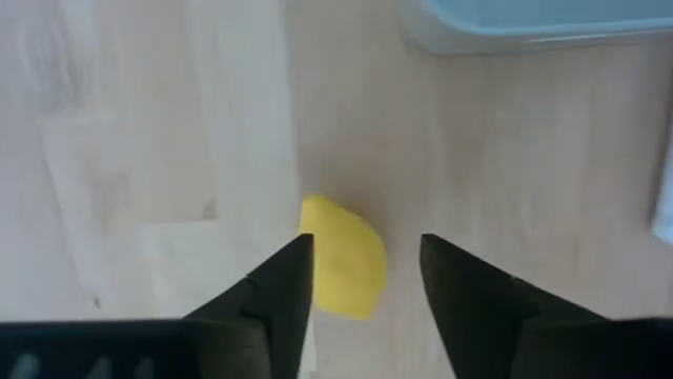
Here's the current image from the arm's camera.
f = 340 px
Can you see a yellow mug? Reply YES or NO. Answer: NO
At which pixel can you see a small round yellow fruit, and how far away, in millimetres? Write 'absent' for anything that's not in the picture. Answer: (342, 258), 162 mm
